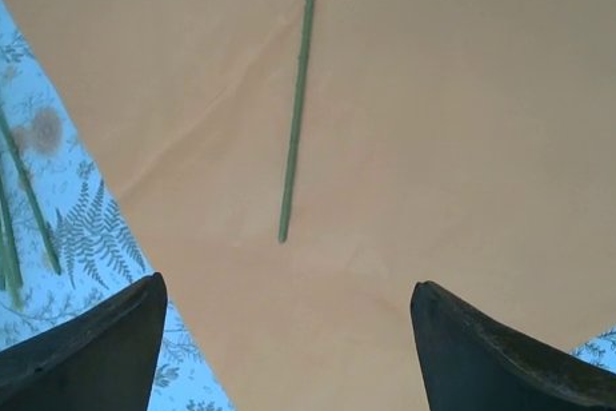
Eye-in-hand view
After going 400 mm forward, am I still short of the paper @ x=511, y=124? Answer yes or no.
No.
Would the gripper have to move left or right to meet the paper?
Right.
